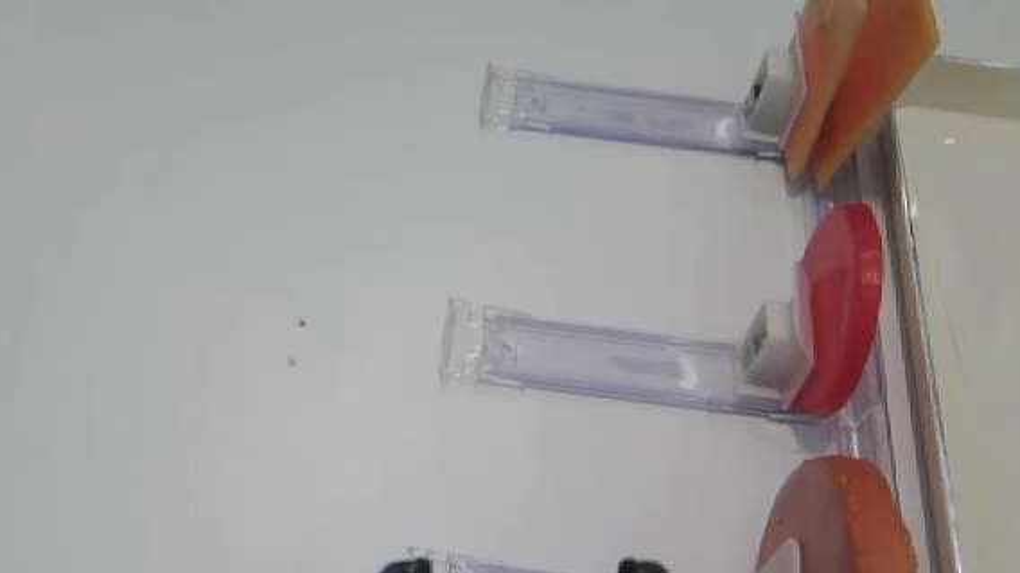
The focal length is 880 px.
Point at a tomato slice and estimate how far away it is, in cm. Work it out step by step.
Pixel: (843, 264)
Opposite edges: (833, 411), (846, 205)
Apparent size = √((846 - 833)² + (411 - 205)²) = 206 px
True size ≈ 7.6 cm
Depth = focal length × true size / apparent size = 880 × 7.6 / 206 = 32.5 cm
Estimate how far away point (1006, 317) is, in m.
0.404
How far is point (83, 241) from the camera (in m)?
0.394
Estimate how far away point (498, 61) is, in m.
0.470
